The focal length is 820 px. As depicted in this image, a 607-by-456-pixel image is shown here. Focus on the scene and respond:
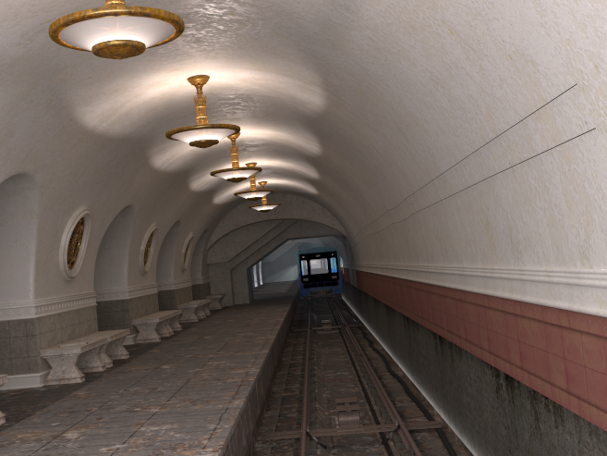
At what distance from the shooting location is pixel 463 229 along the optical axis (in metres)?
8.43

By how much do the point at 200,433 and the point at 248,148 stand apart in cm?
1130

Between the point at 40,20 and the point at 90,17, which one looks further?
the point at 40,20

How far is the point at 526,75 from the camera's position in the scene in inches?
190

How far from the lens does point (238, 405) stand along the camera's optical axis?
8.53 meters

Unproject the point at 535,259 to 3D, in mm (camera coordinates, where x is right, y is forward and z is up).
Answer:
(1640, 5978, -222)

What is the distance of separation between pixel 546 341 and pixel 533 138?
1.57 meters

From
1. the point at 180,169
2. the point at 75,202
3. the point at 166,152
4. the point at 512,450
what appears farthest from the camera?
the point at 180,169

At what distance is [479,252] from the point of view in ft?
25.9

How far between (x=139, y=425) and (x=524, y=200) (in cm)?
421

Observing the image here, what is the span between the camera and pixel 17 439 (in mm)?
7564

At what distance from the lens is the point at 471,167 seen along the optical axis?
7.15 meters

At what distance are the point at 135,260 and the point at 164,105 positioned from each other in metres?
6.88

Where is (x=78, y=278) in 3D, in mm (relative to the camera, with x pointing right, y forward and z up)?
(-3832, 13762, -870)

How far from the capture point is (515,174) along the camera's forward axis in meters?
5.93

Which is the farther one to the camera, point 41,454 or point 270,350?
point 270,350

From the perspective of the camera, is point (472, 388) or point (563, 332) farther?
point (472, 388)

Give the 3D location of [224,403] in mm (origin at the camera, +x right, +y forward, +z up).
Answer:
(-838, 8708, -1866)

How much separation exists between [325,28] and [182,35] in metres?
2.03

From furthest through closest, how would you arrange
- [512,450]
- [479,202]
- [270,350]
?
[270,350]
[512,450]
[479,202]

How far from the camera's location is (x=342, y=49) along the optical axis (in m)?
7.97

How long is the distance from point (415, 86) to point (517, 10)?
2.88 metres

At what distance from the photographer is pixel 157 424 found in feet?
25.7
